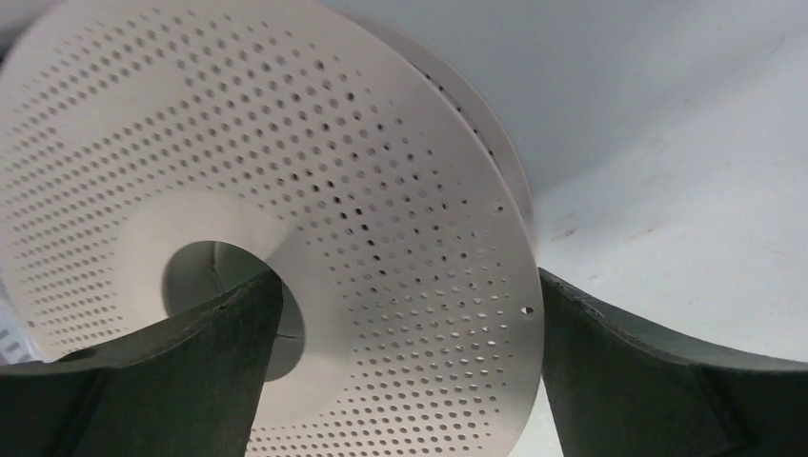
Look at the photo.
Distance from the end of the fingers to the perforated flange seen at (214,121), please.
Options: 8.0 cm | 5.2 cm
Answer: 8.0 cm
